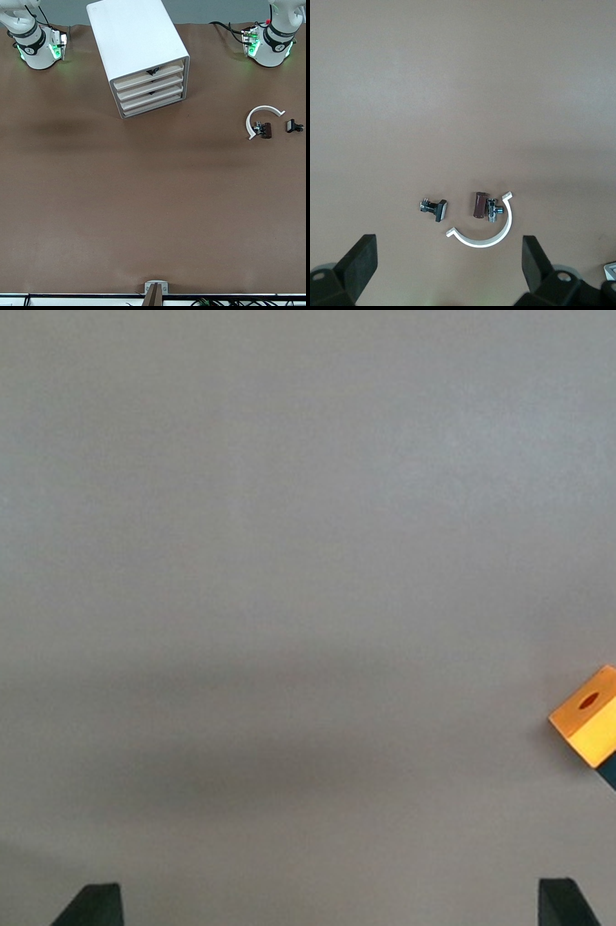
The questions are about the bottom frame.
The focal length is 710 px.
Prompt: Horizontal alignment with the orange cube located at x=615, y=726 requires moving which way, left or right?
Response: From the hand's current position, the orange cube located at x=615, y=726 is to the right.

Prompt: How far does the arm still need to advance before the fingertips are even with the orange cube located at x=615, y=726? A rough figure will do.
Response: In the gripper's forward direction, the gap from the tips to the orange cube located at x=615, y=726 measures 15 inches.

